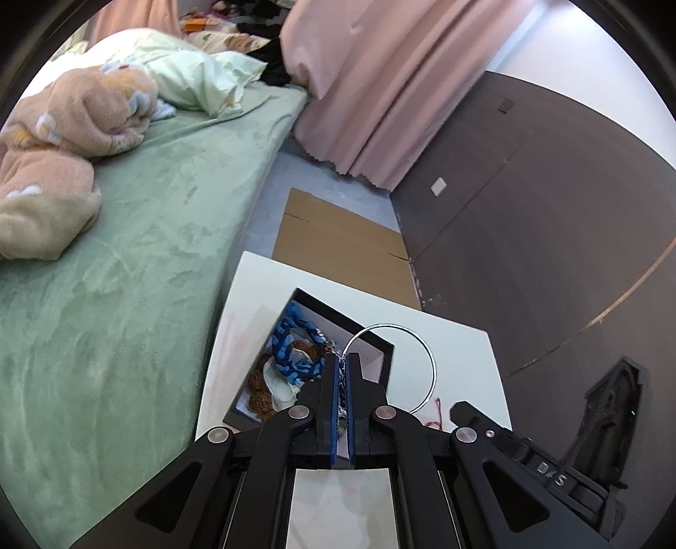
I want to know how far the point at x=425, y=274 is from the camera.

I'd estimate 46.1 inches.

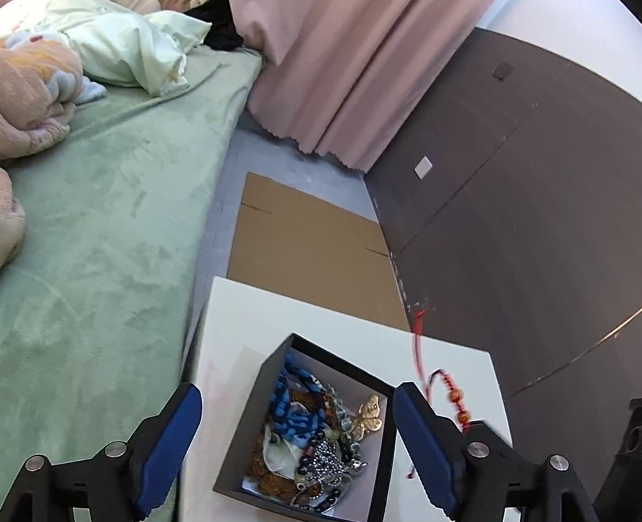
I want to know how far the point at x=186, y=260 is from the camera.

I'd estimate 11.1 inches.

